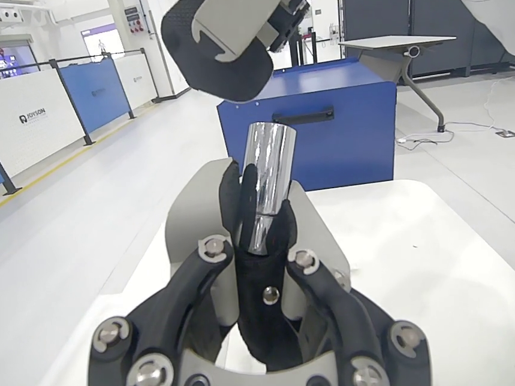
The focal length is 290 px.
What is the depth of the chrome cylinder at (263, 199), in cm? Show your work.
Real span ≈ 5.5 cm
Edge pixels: (257, 254), (273, 123)
Span in pixels = √((273 − 257)² + (254 − 123)²) = 132 px
Distance = focal length × real span ÷ span in pixels = 290 × 5.5 ÷ 132 = 12.1 cm
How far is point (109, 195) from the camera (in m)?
2.408
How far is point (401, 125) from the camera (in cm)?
271.7
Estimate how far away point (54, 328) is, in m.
1.240
